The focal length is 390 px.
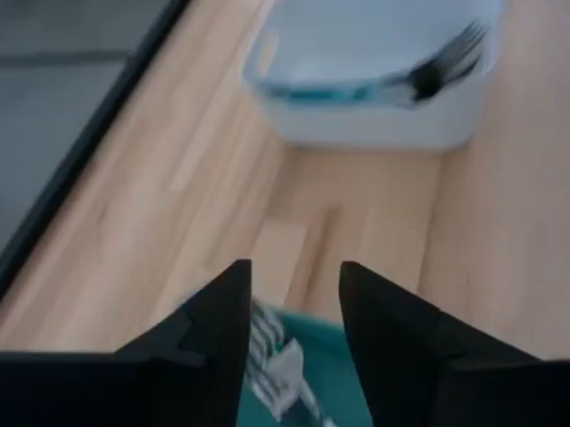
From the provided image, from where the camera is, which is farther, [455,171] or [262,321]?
[455,171]

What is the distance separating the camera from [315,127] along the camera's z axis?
0.351 metres

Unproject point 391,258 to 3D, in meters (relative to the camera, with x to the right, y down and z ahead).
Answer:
(0.080, 0.034, 0.298)

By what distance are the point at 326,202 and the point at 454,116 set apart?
0.395 ft

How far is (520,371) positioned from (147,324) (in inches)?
12.67

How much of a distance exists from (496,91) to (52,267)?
0.454 meters

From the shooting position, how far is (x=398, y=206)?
31.9cm

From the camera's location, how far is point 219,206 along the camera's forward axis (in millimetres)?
369

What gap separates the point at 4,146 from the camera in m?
2.096

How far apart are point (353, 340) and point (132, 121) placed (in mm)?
457

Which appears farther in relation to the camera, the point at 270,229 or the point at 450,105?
the point at 270,229

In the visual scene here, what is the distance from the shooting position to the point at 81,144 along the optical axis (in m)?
0.459

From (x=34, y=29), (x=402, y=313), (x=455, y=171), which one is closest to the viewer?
(x=402, y=313)

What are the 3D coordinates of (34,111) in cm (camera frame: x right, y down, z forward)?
(-146.3, -59.4, 220.6)

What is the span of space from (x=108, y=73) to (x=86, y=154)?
202.5 cm

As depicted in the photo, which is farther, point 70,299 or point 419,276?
point 70,299

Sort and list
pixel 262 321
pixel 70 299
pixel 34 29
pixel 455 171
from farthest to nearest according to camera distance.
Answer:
pixel 34 29 > pixel 70 299 > pixel 455 171 > pixel 262 321

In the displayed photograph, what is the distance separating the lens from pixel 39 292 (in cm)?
37.3

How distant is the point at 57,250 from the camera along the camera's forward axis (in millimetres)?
396

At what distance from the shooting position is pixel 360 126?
34.0 cm

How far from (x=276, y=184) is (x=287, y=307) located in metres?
0.118

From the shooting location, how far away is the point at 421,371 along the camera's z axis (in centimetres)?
6.5

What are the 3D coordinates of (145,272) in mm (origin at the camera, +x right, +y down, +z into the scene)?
(-127, 54, 352)
